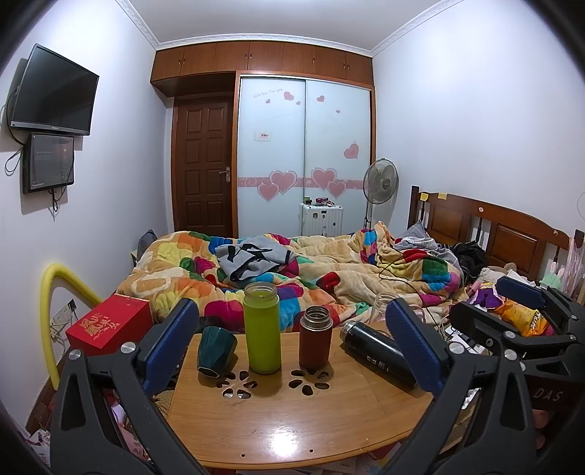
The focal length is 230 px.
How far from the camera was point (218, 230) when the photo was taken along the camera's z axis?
298.5cm

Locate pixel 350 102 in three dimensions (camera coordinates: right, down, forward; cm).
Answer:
(65.3, -153.1, 219.1)

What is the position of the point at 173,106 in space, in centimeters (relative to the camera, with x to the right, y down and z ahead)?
(-164.4, -177.6, 238.1)

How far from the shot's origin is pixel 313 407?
0.986 feet

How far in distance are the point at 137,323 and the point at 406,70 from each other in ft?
8.623

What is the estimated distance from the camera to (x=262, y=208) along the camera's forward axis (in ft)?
7.900

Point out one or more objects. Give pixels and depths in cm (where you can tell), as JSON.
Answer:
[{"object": "dark green cup", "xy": [216, 349], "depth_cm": 36.0}, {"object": "colourful blanket", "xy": [293, 270], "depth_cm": 98.9}, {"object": "lime green bottle", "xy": [261, 327], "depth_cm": 35.1}, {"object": "black flask", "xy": [378, 353], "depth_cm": 37.5}, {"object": "brown flask", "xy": [316, 337], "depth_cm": 37.0}, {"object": "red box", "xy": [109, 325]}]

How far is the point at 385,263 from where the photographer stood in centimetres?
103.3

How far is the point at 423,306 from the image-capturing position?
805 mm

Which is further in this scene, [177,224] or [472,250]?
[177,224]

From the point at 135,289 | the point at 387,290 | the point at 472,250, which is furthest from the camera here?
the point at 472,250

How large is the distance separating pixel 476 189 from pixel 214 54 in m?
2.734

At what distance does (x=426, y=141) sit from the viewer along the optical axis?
1.524 meters

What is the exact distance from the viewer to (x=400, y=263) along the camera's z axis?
37.96 inches

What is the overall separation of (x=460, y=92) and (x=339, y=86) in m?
1.457

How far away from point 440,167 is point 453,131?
314 mm

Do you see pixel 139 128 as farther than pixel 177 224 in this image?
No

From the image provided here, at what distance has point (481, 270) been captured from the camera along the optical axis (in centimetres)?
86.4
